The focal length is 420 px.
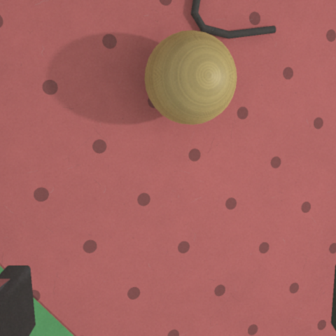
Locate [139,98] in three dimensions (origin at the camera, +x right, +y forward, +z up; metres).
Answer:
(-0.022, 0.329, 0.054)

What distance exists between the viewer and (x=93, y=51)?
31.4 cm

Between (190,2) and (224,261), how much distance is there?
0.221 m

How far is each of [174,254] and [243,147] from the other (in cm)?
11.0

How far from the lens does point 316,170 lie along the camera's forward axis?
391 millimetres

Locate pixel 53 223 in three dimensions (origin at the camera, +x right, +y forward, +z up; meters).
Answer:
(-0.087, 0.321, -0.042)

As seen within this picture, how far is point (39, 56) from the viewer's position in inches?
11.91

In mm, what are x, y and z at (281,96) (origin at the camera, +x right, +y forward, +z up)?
(101, 368, 63)

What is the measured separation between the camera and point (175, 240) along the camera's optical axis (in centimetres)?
35.5

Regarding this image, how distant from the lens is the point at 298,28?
14.37 inches

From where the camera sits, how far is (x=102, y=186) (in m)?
0.329

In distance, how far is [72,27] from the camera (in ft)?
1.006

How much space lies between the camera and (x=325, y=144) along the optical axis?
39.0cm

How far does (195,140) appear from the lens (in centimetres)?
34.9

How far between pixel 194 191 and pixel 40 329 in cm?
82.0
